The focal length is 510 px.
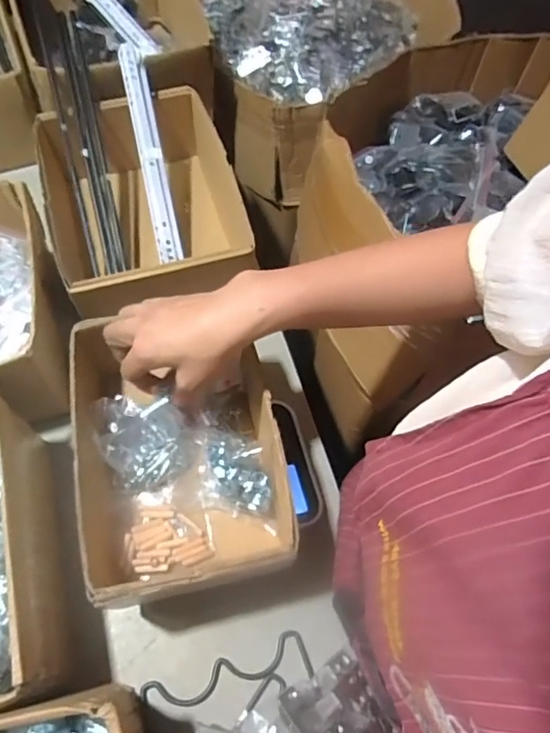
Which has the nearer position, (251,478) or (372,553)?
(372,553)

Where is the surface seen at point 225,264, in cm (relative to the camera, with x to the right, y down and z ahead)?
(-5.5, -10.9, 56.7)

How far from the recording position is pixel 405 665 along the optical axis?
30.4cm

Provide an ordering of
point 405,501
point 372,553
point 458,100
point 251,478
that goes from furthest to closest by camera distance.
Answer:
point 458,100 → point 251,478 → point 372,553 → point 405,501

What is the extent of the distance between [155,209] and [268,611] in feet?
1.612

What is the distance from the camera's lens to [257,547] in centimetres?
46.6

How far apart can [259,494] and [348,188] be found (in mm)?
355

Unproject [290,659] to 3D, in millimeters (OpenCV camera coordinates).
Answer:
(13, 270, 456)

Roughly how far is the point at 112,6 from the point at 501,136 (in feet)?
2.088

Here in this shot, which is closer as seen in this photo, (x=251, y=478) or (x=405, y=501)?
(x=405, y=501)

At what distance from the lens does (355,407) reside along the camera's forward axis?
2.394 ft

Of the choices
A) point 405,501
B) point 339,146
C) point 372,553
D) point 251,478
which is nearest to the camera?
point 405,501

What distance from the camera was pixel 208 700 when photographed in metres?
0.439

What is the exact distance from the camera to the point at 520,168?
2.375 ft

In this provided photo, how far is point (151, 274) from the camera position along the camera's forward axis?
0.552 meters

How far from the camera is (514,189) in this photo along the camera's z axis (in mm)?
708

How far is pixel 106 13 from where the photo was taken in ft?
2.775

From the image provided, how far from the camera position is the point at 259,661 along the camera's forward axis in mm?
461

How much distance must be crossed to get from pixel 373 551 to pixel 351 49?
34.47 inches

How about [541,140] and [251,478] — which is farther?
[541,140]

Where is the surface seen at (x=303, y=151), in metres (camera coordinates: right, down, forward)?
(0.042, -0.327, 0.817)

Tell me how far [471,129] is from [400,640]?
737 millimetres

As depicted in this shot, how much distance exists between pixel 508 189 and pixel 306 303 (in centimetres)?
45.3
